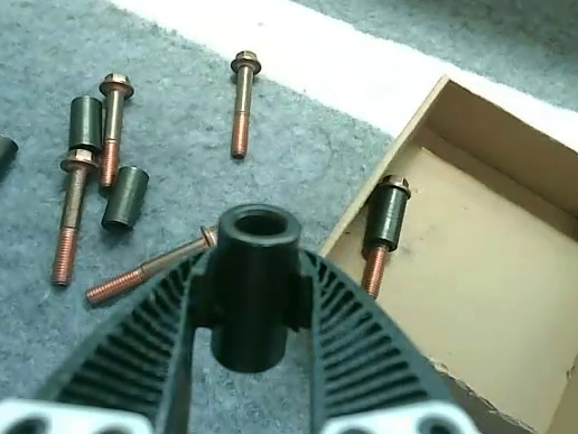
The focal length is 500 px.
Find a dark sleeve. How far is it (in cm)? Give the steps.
Position in the image: (253, 284)
Edges: (236, 370), (258, 205)
Apparent size = sqrt((258 - 236)^2 + (370 - 205)^2) = 166 px
Physical size ≈ 3.8 cm
Depth = focal length * physical size / apparent size = 500 * 3.8 / 166 = 11.4 cm
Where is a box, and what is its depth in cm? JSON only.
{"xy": [492, 267], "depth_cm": 29.6}
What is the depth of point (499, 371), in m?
0.267
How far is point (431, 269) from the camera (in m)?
0.290
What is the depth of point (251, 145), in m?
0.316
